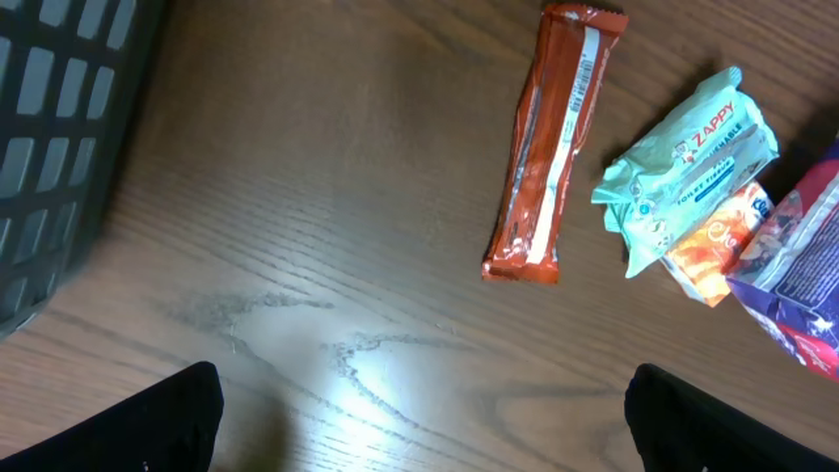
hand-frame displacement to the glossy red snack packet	Right 4 inches / up 3 inches / forward 8 inches
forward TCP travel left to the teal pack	7 inches
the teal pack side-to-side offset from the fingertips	Right 7 inches
